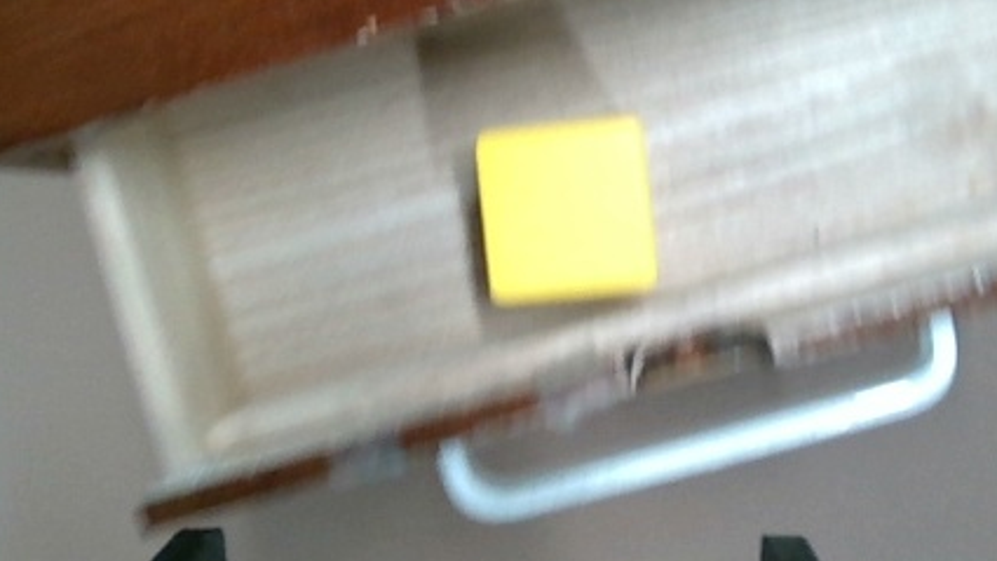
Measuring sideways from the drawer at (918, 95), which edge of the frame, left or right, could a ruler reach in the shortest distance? Right
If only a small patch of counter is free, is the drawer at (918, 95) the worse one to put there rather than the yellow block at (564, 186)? Yes
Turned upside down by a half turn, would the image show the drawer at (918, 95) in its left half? Yes
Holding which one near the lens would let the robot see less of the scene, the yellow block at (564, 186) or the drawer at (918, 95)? The drawer
